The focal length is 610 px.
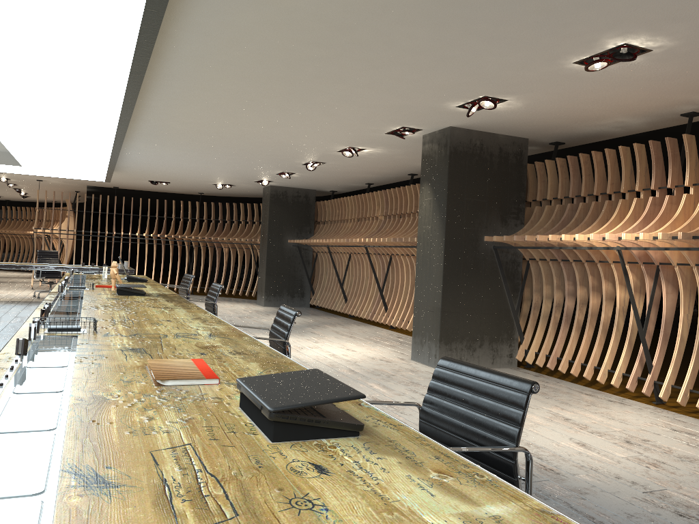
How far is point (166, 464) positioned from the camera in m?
1.29

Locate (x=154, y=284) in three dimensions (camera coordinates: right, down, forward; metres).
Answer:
(-2.41, 0.41, 7.48)

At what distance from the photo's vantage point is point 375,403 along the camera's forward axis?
218 cm

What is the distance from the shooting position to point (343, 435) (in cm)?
155

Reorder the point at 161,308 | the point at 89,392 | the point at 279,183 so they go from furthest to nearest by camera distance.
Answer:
the point at 279,183 > the point at 161,308 > the point at 89,392

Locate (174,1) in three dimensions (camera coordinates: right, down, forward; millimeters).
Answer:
(-1108, -1587, 3832)

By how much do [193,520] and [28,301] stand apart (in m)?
12.6

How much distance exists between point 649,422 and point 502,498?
4.40 metres

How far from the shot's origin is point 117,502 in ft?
3.56

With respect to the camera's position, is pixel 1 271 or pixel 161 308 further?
pixel 1 271

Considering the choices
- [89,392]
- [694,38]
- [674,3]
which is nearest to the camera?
[89,392]

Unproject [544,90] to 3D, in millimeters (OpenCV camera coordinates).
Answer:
(1715, -1419, 5327)

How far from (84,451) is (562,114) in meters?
5.80

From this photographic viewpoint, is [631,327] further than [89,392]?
Yes

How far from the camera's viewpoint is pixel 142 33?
3.75m

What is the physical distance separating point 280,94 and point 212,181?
8.06 metres

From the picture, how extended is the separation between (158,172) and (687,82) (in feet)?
33.8

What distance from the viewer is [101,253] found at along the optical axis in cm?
3082

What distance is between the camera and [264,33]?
14.1 ft

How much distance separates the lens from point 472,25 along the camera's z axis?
3.97 m

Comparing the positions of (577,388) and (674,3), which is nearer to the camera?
(674,3)

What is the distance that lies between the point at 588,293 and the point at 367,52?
388 cm

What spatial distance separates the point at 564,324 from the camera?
6871 mm
